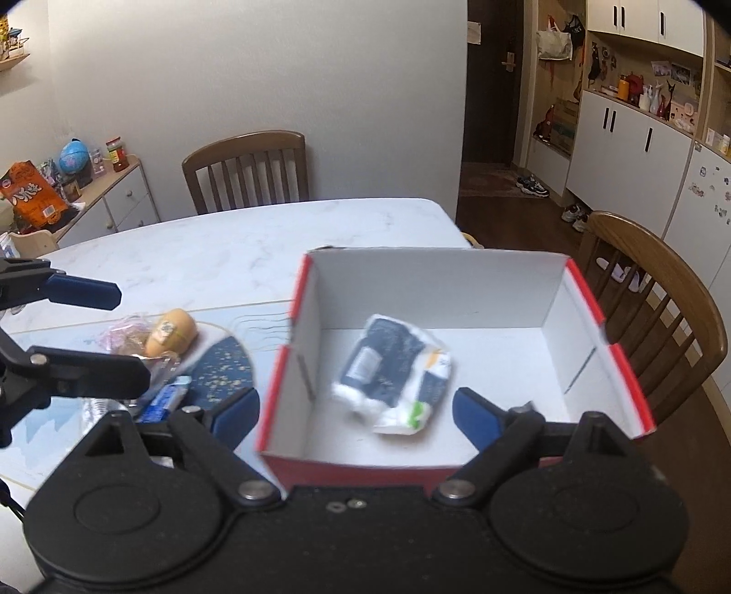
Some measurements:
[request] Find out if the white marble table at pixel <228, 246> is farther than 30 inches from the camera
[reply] No
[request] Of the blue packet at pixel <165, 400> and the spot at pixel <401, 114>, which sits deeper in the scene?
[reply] spot at pixel <401, 114>
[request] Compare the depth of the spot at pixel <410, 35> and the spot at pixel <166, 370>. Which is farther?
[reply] spot at pixel <410, 35>
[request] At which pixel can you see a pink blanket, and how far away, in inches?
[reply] Not in this picture
